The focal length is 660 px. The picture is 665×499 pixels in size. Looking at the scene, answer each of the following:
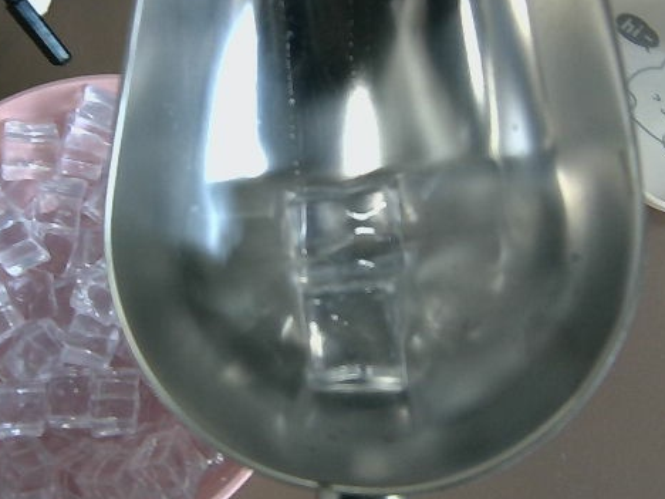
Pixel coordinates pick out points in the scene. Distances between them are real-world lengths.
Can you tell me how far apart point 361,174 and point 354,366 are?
4.4 centimetres

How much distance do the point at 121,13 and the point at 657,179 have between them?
0.322 metres

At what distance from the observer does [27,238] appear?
0.303 metres

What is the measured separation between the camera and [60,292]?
30.5 cm

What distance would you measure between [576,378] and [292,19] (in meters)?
0.098

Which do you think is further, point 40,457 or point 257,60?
point 40,457

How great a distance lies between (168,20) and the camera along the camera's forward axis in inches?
5.58

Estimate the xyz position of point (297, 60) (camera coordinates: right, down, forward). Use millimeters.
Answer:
(-8, -44, 150)

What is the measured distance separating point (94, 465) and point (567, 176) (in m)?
0.243

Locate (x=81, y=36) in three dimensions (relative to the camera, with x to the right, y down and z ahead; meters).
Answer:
(-0.154, -0.131, 0.391)

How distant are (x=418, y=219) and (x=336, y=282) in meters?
0.023

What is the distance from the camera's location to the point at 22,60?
1.278ft

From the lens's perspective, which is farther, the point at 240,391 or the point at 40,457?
the point at 40,457

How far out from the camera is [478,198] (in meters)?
0.144

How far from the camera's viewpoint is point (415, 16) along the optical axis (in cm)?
14.6

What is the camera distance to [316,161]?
0.150 m

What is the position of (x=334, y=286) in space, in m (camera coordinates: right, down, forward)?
(0.000, 0.008, 0.138)

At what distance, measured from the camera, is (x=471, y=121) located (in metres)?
0.147

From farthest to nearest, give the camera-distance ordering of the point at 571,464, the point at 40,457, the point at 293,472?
the point at 571,464 → the point at 40,457 → the point at 293,472

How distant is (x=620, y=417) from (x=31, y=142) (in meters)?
0.309

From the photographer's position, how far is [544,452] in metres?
0.319

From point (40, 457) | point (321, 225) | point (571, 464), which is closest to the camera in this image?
point (321, 225)

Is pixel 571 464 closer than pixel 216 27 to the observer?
No
